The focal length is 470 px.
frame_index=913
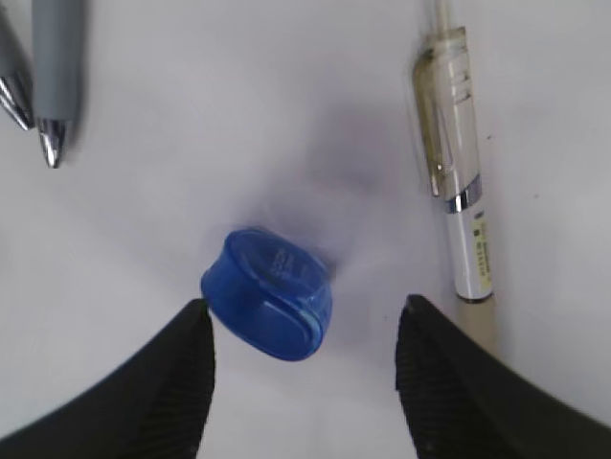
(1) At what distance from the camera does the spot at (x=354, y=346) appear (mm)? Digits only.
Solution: 176
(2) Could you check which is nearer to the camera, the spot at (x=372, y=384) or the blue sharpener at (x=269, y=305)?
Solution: blue sharpener at (x=269, y=305)
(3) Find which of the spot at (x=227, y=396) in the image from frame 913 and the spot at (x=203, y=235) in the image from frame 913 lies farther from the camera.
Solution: spot at (x=227, y=396) in the image from frame 913
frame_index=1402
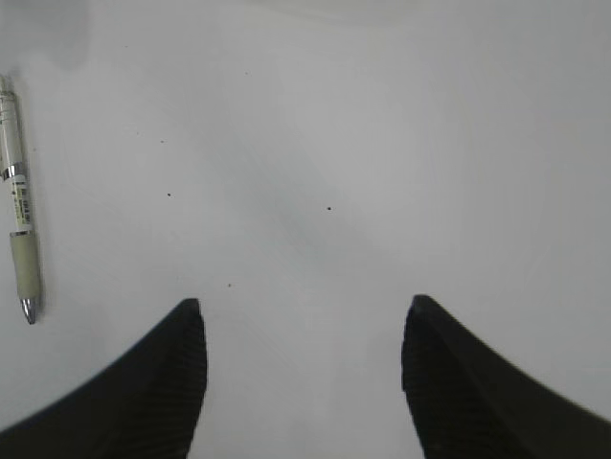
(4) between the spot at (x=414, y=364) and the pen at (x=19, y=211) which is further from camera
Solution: pen at (x=19, y=211)
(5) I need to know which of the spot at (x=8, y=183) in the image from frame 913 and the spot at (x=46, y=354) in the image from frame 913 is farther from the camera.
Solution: spot at (x=46, y=354) in the image from frame 913
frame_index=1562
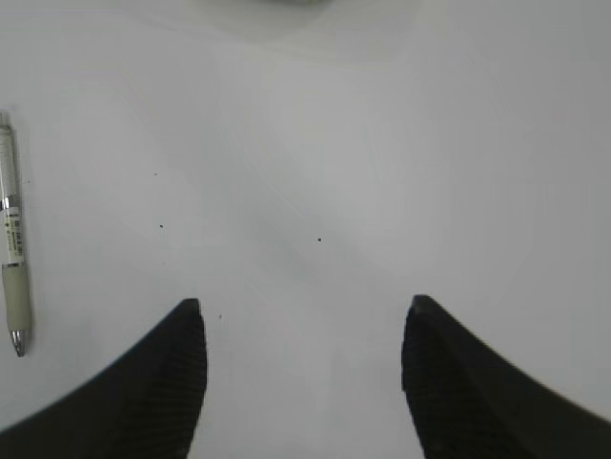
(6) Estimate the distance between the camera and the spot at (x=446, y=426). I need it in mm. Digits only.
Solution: 92
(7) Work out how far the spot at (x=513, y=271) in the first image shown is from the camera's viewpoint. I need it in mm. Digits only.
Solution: 162
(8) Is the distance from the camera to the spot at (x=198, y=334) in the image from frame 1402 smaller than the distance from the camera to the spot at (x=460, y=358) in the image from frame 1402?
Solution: Nope
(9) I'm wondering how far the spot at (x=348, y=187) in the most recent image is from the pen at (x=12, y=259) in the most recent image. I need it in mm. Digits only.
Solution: 212
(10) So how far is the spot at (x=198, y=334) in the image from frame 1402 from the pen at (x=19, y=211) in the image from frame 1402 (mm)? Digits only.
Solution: 227
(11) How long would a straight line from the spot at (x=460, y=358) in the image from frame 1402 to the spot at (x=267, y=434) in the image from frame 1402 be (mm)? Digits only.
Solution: 254
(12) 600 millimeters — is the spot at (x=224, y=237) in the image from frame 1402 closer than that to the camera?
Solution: Yep
